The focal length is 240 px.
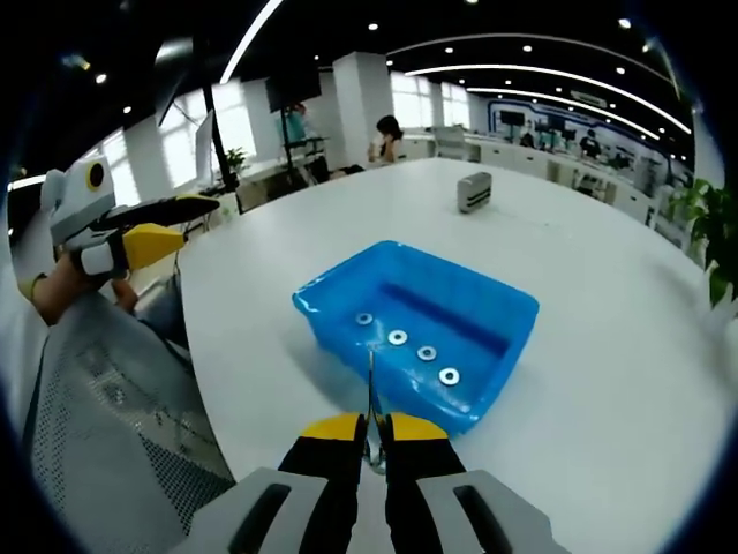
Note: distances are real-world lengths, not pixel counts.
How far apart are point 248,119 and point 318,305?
173.47 inches

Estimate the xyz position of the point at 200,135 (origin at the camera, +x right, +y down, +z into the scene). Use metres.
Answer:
(-0.624, -0.581, 0.574)

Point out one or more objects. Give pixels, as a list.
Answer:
- tweezers (369, 387)

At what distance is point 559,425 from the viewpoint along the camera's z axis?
0.12 m

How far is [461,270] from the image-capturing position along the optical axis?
0.20 m

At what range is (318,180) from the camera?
2.27 meters

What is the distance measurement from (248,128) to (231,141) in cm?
36.2

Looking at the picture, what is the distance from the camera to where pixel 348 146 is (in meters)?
3.63

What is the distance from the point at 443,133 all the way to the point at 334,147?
97.00 inches

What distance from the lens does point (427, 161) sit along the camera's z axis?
95.8cm

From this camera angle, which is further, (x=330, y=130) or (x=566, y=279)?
(x=330, y=130)

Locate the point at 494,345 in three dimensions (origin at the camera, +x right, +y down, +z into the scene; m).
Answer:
(0.106, 0.043, 0.190)

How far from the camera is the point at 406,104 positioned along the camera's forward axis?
422.8 centimetres

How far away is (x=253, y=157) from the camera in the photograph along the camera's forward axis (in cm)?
327.3

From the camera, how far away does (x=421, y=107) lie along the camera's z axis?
14.750 ft

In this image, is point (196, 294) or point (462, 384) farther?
point (196, 294)

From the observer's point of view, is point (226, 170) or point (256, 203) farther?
point (256, 203)

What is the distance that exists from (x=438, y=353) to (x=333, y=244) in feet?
0.82
